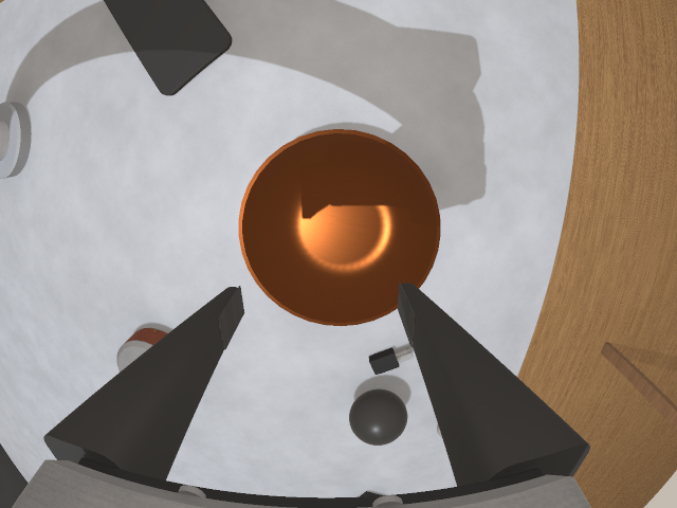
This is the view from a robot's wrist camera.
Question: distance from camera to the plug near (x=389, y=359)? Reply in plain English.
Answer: Close to 294 millimetres.

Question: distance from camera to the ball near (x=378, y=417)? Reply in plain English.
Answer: Close to 271 millimetres.

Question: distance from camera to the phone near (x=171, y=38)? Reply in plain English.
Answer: Close to 215 millimetres.

